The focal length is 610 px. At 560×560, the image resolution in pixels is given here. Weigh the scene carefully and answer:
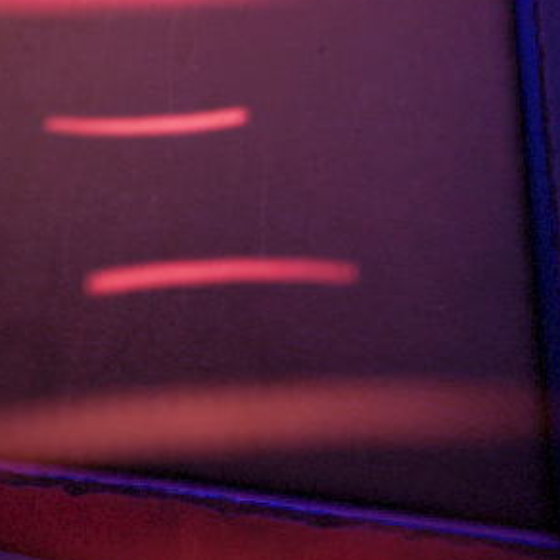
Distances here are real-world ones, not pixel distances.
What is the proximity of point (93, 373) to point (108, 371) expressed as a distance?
16 centimetres

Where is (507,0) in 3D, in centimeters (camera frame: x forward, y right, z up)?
(622, 222, 281)

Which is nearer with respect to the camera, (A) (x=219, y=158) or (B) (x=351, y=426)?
(B) (x=351, y=426)

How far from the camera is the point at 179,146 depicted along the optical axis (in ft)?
20.8

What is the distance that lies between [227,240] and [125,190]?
1.22 metres

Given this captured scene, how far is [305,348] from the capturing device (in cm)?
595

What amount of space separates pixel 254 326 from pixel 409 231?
1710 millimetres

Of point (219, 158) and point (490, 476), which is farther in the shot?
point (219, 158)

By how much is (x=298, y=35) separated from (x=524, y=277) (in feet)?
10.6

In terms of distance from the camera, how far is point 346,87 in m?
6.27

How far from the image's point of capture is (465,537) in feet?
16.7

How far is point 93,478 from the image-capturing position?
543cm

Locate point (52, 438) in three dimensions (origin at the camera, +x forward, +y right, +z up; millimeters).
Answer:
(5930, -2224, -1502)

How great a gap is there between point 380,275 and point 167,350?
214cm

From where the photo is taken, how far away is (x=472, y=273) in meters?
5.90

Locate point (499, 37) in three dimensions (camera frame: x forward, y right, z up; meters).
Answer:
(6.18, 2.11, 2.42)

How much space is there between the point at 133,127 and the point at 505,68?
3771 millimetres

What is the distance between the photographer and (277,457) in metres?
5.84

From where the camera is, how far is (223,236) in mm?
6174

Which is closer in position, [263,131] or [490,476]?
[490,476]

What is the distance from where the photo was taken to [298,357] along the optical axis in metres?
5.94
